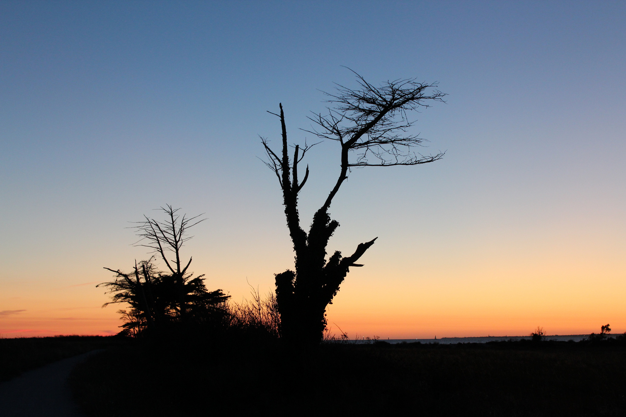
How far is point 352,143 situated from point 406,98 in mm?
2421

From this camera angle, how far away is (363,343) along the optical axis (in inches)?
477

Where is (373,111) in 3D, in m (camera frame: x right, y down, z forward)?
(2.15, -3.47, 14.01)

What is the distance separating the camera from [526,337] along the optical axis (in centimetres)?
5678

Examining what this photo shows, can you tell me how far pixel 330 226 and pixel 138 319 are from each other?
29976 mm

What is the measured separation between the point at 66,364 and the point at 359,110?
64.0 feet

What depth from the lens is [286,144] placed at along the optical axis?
1502 cm

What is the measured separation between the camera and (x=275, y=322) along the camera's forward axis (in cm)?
1445

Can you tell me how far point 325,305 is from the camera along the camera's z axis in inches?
496

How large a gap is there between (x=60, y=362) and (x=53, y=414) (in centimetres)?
1530

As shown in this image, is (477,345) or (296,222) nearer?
(296,222)

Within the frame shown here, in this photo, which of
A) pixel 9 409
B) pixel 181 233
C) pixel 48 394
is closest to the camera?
pixel 9 409

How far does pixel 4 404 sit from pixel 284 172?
1052cm

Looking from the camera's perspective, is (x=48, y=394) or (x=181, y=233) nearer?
(x=48, y=394)

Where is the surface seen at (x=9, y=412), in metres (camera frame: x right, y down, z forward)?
(-7.15, 4.80, 9.26)

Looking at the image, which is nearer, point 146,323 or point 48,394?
point 48,394

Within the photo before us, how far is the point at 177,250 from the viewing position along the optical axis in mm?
29547

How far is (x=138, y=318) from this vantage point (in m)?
37.0

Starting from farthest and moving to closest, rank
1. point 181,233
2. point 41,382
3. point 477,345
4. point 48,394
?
point 477,345 → point 181,233 → point 41,382 → point 48,394

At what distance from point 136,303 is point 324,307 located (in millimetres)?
30015

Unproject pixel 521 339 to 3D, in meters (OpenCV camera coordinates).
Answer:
(25.34, 15.87, 47.75)

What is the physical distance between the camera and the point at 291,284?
1312 centimetres

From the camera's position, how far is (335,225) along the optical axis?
13.6 m
